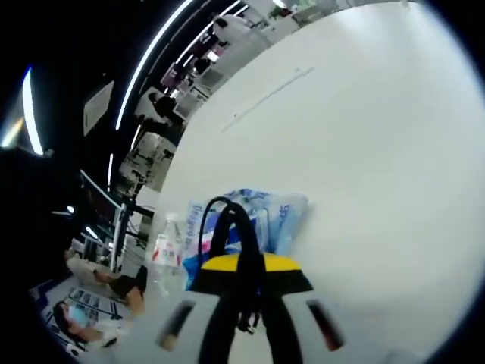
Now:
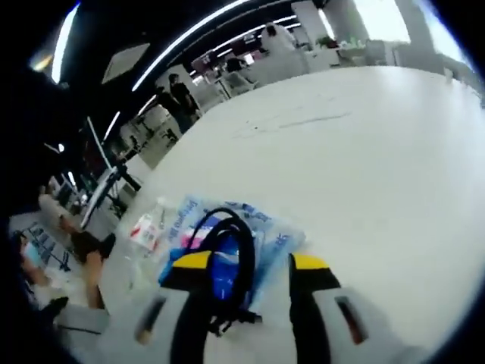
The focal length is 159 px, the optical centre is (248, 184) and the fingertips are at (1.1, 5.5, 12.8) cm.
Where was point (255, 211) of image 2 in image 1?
[253, 192]
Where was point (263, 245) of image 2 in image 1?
[269, 222]
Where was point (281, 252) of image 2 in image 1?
[286, 224]
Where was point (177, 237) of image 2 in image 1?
[192, 245]
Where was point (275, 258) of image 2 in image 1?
[281, 233]
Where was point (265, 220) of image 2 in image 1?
[263, 197]
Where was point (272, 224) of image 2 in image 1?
[270, 200]
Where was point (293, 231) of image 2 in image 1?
[294, 199]
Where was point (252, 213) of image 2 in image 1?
[251, 195]
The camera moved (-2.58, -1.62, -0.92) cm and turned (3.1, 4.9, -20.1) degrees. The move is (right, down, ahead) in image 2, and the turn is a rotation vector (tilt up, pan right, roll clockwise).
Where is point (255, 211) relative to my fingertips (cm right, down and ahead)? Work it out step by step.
Same point in image 1: (253, 192)
Lens distortion: small
Corrected for the turn = (253, 192) rotated by (-3.1, -4.9, 20.1) degrees = (235, 199)
Parallax in x = 235 − 255 = -20 px
Pixels from centre = 235 − 248 = -13 px
Depth = (focal length × move right − pixels from centre × move ahead) / parallax = (159 × (-2.58) − (-13) × (-0.92)) / (-20) = (-410.22 − 11.96) / (-20) = -422.18 / (-20) = 21.1 cm
Right of the camera = (x − centre x) × depth / focal length = (255 − 248) × 21.1 / 159 = 0.9 cm
Down from the camera = (y − centre y) × depth / focal length = (211 − 184) × 21.1 / 159 = 3.6 cm
Offset = (right, down, depth) − fingertips = (0.9, 3.6, 21.1) − (1.1, 5.5, 12.8) = (-0.2, -1.9, 8.3) cm
Between the fingers? no
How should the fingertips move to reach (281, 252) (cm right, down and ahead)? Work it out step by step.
Same point in image 1: (286, 224)
Lens distortion: too large to triangulate
Depth by eye ≈ 14.8 cm
Right of the camera ≈ 3.3 cm
Down from the camera ≈ 6.9 cm
Offset = (right, down, depth) − fingertips = (3.3, 6.9, 14.8) − (1.1, 5.5, 12.8) = (2.2, 1.4, 2.0) cm
Between the fingers? no
